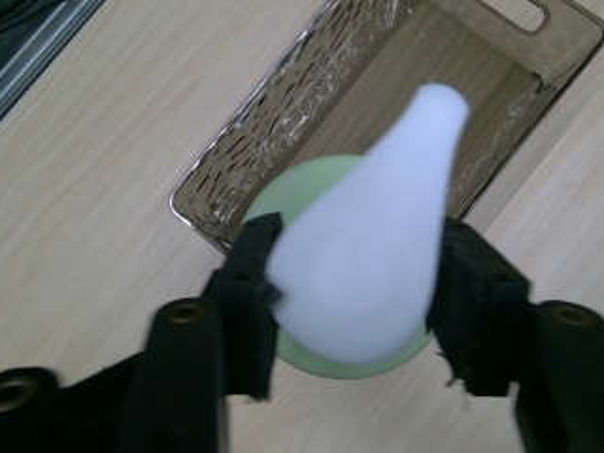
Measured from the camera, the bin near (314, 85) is 333 millimetres away.
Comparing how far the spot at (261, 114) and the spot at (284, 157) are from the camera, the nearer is the spot at (261, 114).
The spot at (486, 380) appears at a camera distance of 78 millimetres.
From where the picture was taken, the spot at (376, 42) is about 335 millimetres away.
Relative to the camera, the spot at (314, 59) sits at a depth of 303 millimetres.
